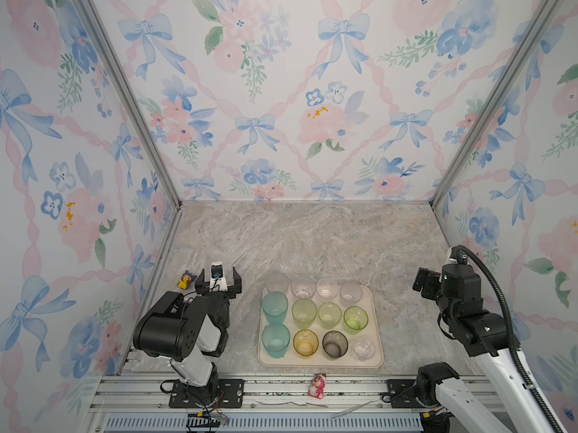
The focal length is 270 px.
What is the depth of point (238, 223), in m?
1.167
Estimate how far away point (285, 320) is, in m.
0.886
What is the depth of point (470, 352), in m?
0.510
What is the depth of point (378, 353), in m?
0.827
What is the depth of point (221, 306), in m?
0.701
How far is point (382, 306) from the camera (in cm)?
93.1
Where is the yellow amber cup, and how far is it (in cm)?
(306, 342), 84.0 cm
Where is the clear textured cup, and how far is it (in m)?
(277, 282), 0.885 m
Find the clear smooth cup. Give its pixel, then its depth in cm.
(305, 287), 89.5 cm
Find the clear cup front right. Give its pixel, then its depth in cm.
(370, 271), 102.1 cm
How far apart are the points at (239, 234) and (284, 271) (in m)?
0.259
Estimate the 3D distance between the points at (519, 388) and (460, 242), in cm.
76.7
